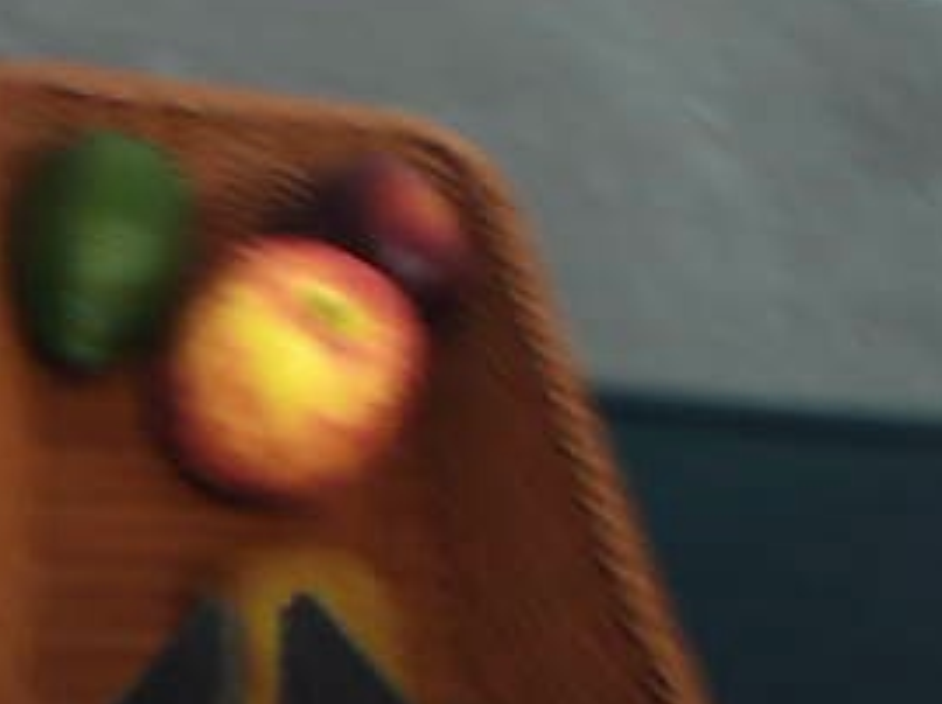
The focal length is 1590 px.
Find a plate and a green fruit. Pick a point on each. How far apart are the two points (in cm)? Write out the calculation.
Plate: at (919, 604), depth: about 54.2 cm
Green fruit: at (96, 246), depth: about 46.1 cm
Gap in the image plane: about 29.7 cm
Depth gap = 54.2 - 46.1 = 8.1 cm
Distance = sqrt(gap in the image plane^2 + depth gap^2) = sqrt(29.7^2 + 8.1^2) = 30.8 cm
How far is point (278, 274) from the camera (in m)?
0.45
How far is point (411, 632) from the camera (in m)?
0.46
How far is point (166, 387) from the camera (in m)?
0.45
